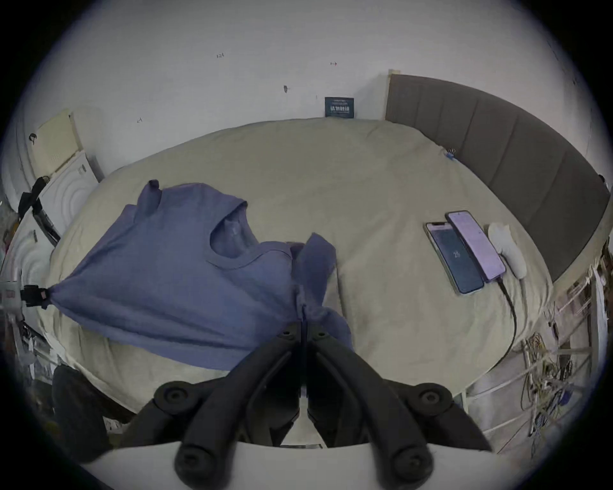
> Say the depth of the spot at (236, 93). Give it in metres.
0.726 m, roughly.
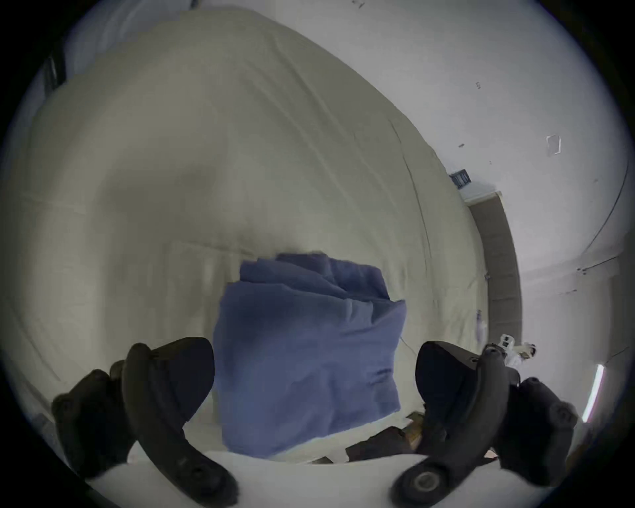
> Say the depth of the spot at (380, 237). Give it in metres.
0.283 m, roughly.
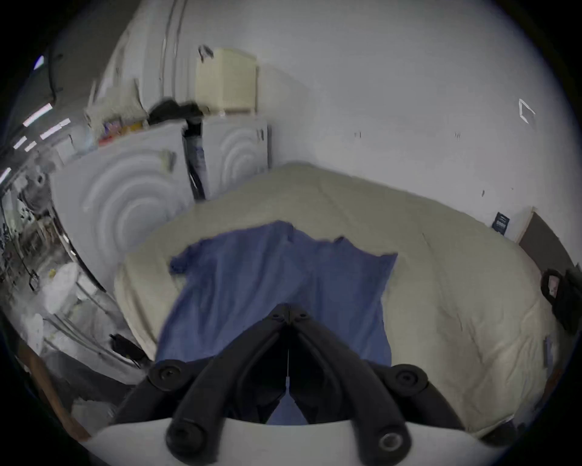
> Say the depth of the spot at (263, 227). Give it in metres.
0.480 m, roughly.
